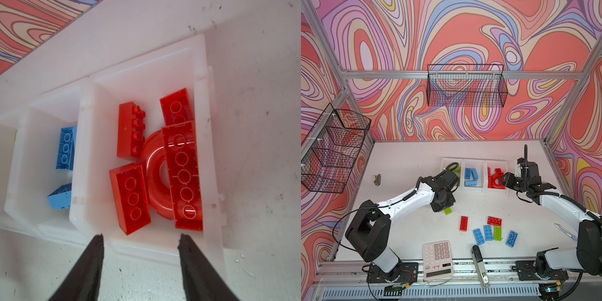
<question>Within 0.04m, is the end effector aimed at the bin at (206, 73)?</question>
<answer>no</answer>
<question>I need the approach-axis distance from the fingertips to the bin at (206, 73). Report lengths in m. Number only.</question>
<answer>0.077</answer>
